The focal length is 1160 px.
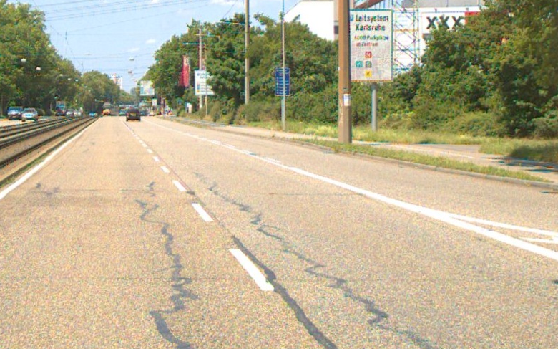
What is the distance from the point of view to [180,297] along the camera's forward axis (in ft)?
31.1

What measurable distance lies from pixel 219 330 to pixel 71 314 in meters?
1.22

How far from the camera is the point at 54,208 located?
17.4 metres

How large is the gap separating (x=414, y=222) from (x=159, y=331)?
8407 millimetres

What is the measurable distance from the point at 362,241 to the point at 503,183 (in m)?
11.3

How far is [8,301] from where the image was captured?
9096 mm

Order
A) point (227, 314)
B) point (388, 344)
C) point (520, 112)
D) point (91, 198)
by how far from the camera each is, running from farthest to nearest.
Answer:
point (520, 112)
point (91, 198)
point (227, 314)
point (388, 344)

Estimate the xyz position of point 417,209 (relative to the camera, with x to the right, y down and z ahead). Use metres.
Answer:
(2.08, 0.49, 17.90)

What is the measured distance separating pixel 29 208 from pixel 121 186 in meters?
5.37

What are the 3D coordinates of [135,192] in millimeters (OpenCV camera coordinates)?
(-2603, 314, 20843)

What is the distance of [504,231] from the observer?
1490cm

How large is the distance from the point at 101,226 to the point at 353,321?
6.96 m

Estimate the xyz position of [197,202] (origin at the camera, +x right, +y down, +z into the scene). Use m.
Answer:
(-1.32, 0.44, 18.83)

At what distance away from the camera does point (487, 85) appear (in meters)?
65.1

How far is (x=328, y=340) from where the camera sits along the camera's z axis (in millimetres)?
7904

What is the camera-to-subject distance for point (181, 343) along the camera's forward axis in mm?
7701

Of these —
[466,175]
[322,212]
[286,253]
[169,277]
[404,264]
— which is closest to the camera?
[169,277]

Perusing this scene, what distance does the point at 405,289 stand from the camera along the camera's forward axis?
399 inches

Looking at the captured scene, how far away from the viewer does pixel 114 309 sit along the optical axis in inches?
346

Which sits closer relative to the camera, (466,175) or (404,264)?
(404,264)

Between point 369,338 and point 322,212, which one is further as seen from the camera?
point 322,212

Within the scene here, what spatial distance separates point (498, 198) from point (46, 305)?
12667 millimetres

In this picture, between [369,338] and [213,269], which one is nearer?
[369,338]
